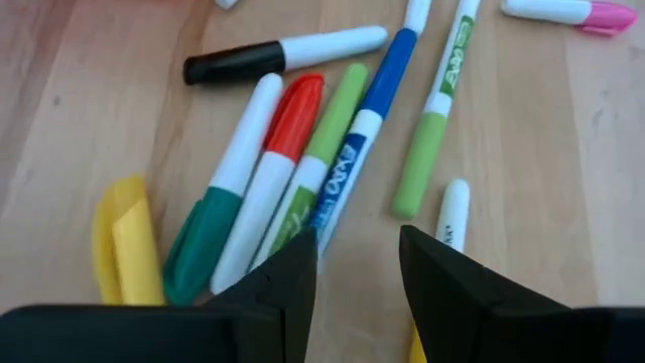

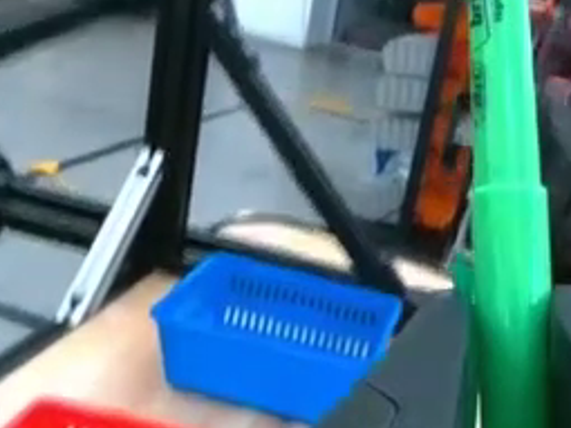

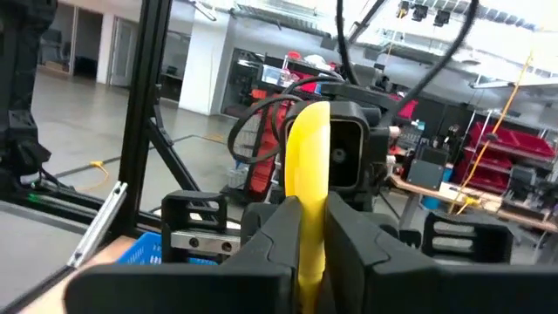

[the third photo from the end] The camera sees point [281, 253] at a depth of 8 centimeters.
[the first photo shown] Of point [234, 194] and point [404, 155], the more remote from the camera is point [404, 155].
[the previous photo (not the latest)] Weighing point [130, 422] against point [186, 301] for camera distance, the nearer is point [130, 422].
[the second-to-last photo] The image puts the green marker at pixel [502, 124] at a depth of 10 centimeters.
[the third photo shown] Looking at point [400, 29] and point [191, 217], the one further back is point [400, 29].
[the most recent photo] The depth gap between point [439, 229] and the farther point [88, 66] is 479 centimeters.
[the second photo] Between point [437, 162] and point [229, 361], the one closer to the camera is point [229, 361].
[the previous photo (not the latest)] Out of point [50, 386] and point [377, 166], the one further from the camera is point [377, 166].
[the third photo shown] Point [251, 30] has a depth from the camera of 480 centimeters.
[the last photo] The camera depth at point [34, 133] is 54 centimeters.
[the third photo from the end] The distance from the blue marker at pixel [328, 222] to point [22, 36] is 13 centimeters.
